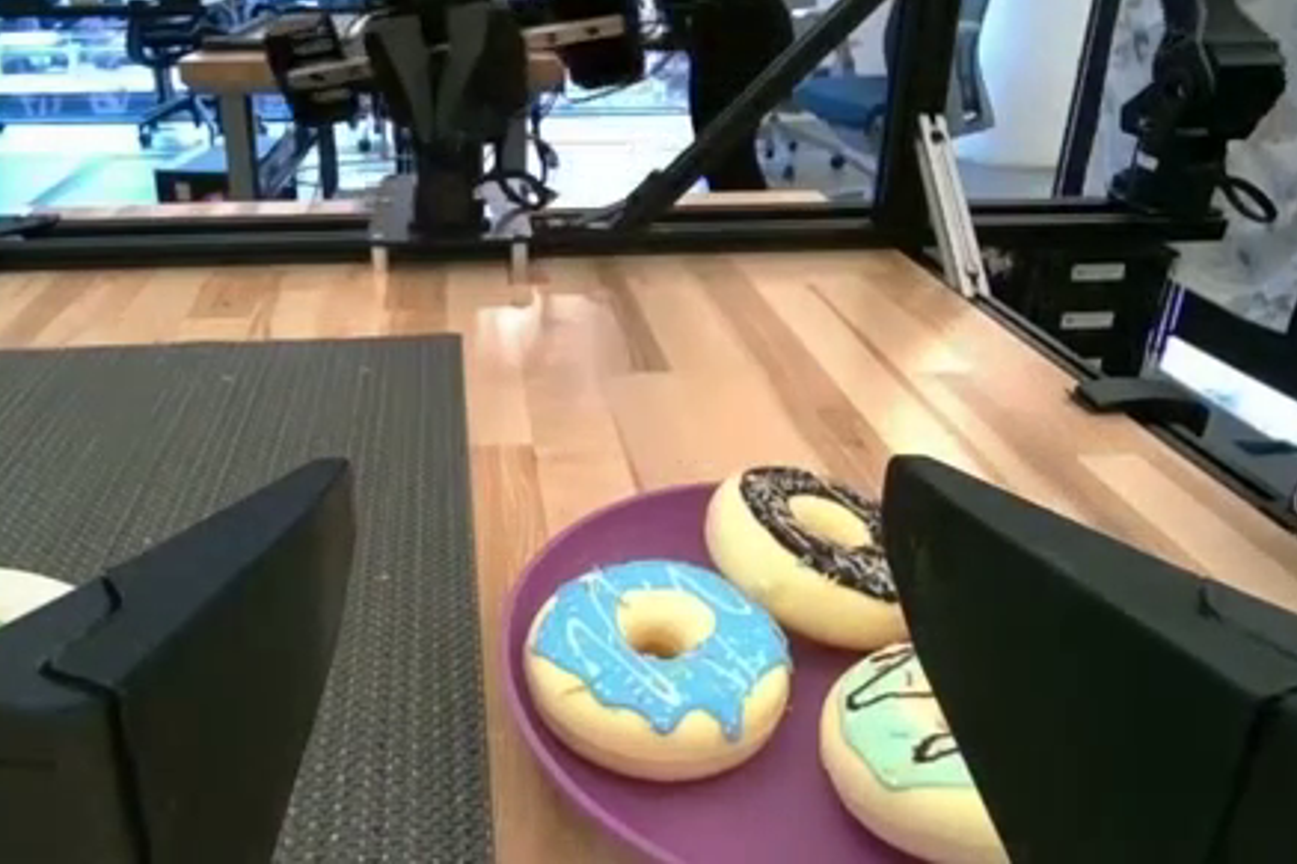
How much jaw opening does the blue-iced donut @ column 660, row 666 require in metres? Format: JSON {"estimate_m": 0.079}
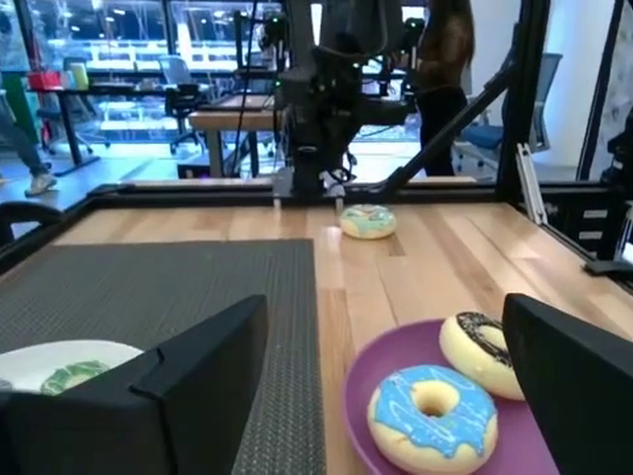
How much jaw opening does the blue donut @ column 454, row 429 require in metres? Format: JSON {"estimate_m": 0.072}
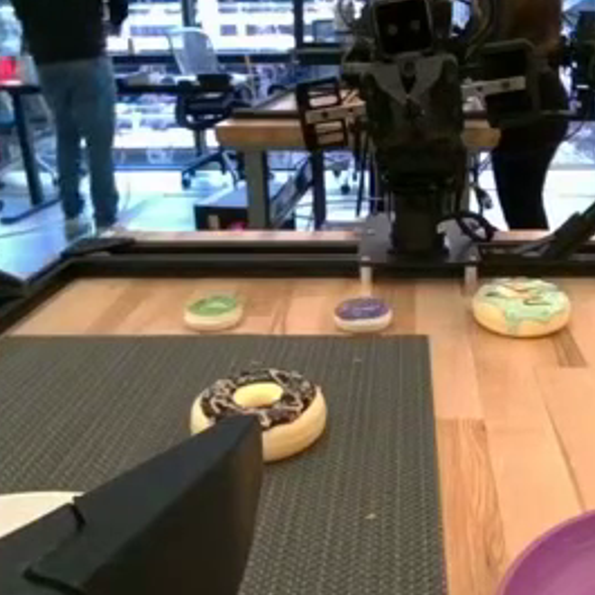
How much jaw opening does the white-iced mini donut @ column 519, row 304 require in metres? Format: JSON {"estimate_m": 0.080}
